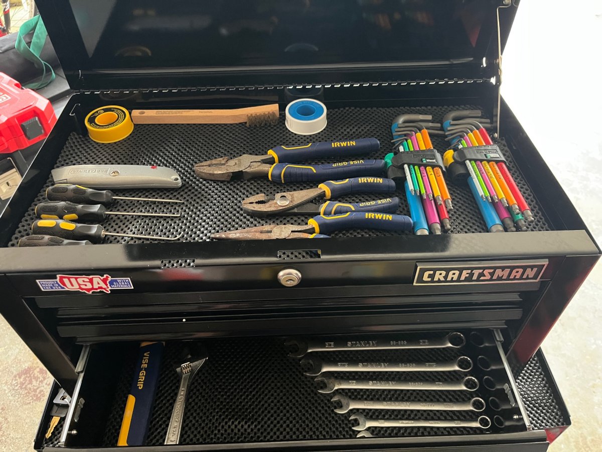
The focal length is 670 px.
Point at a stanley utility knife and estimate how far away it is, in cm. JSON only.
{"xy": [118, 177], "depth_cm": 82.4}
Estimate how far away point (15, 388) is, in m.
1.14
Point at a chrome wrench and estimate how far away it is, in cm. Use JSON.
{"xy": [373, 343], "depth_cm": 85.9}
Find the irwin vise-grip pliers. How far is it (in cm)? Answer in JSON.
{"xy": [321, 226], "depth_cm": 77.2}
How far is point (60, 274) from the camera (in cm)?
69.3
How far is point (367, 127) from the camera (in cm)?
92.7
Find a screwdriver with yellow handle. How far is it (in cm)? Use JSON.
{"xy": [83, 231], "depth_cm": 75.8}
